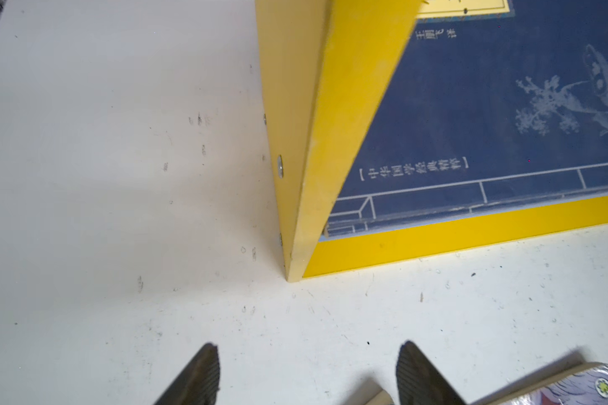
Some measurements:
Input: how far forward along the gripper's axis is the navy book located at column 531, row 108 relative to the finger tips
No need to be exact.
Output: About 7 cm.
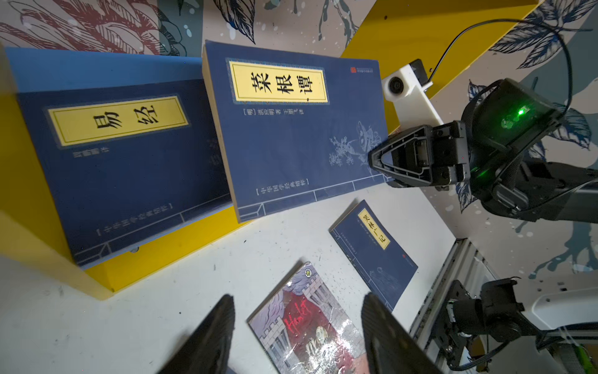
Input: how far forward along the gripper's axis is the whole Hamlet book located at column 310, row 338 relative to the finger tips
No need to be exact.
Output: About 13 cm.
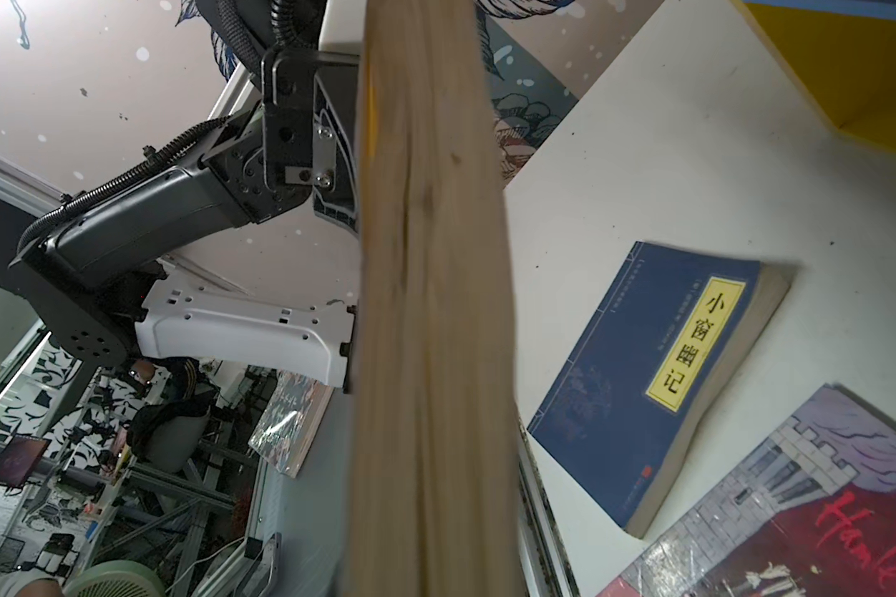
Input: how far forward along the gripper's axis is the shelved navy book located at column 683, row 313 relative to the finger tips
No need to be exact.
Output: About 23 cm.
